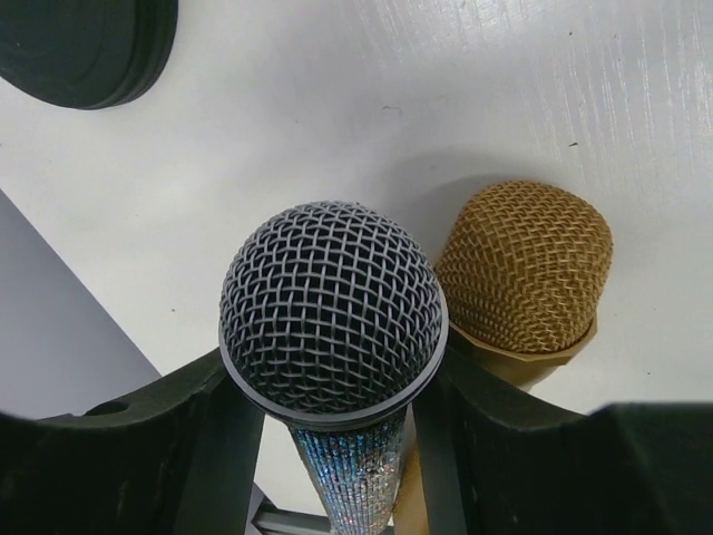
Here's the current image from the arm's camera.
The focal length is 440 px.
Checking: how far is the spot at (x=220, y=498) from my camera right now?
Answer: around 9 centimeters
Report the depth value at the spot at (x=694, y=18).
Answer: around 10 centimeters
If you stretched a string from the spot at (x=201, y=130) straight to the spot at (x=617, y=105), how long would it be?
Answer: around 14 centimeters
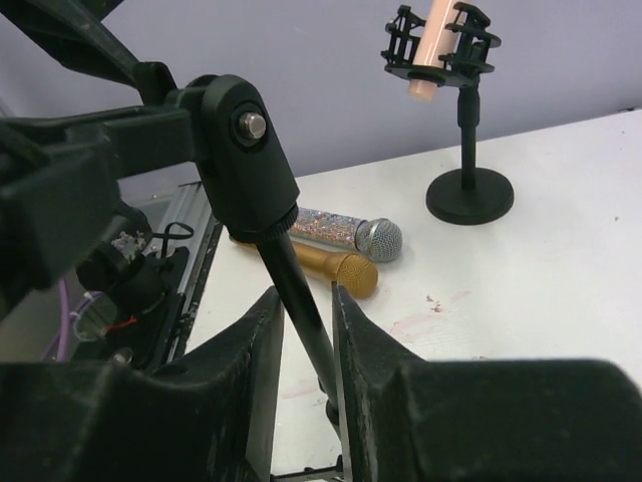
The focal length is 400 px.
Checking: how far is the spot at (x=608, y=285) from my camera right now?
Answer: around 38 centimeters
Report the depth value at the spot at (x=264, y=39).
Answer: around 58 centimeters
If you stretched a string from the spot at (x=421, y=184) straight to the spot at (x=26, y=329), how long would it be?
Answer: around 59 centimeters
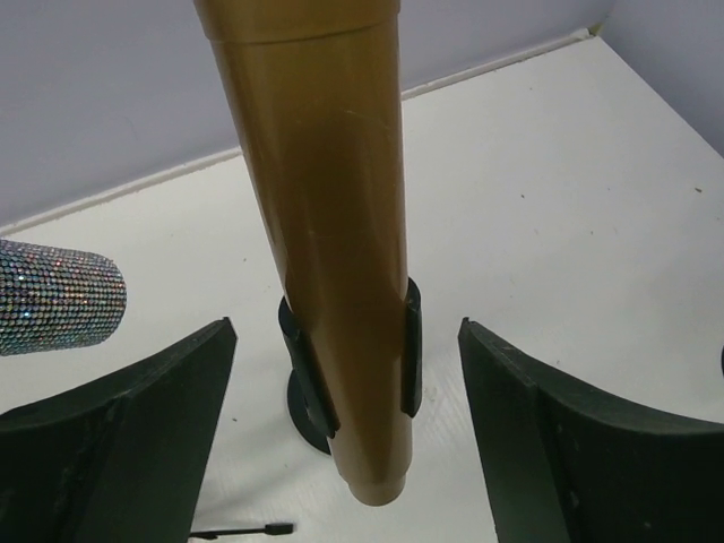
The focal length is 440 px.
Checking: how far is the spot at (x=48, y=438) from my camera right now?
Answer: around 6 centimeters
Report the depth value at the spot at (x=563, y=218).
Answer: around 51 centimeters
If you stretched a string from the spot at (x=29, y=62) straight to the spot at (x=113, y=188), how long would it be?
Answer: around 16 centimeters
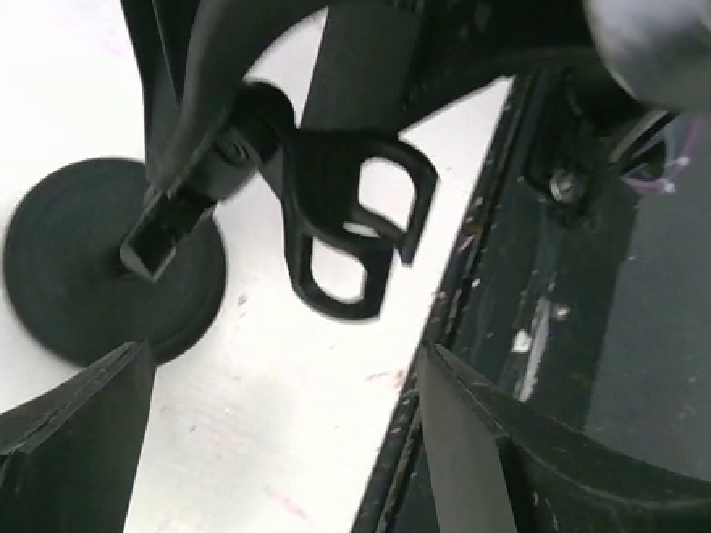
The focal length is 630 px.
Checking: how far is the spot at (x=151, y=23) from my camera right now?
Answer: around 16 centimeters
Report the depth value at the spot at (x=624, y=281).
Answer: around 52 centimeters
If you stretched a string from the spot at (x=151, y=23) straight to the spot at (x=58, y=432), how long would it be?
Answer: around 11 centimeters
